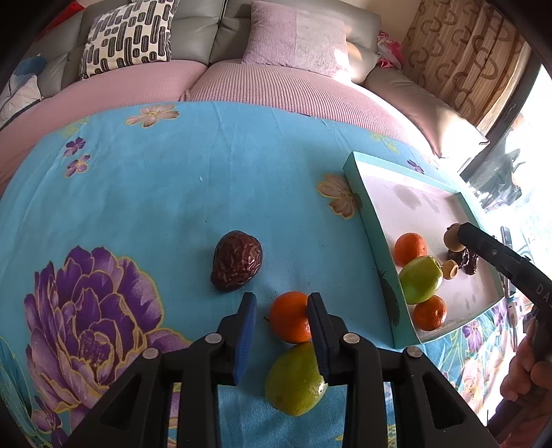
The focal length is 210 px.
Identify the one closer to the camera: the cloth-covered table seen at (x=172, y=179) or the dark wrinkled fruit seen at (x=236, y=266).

The dark wrinkled fruit.

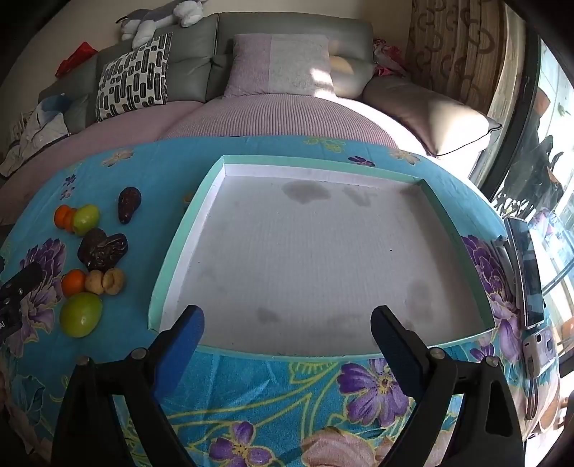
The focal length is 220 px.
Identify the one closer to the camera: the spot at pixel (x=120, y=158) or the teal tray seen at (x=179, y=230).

The teal tray seen at (x=179, y=230).

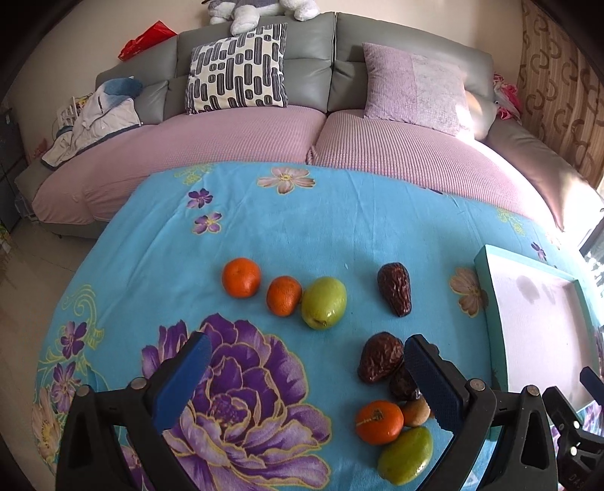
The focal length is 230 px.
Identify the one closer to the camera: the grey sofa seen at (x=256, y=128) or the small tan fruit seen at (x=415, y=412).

The small tan fruit.

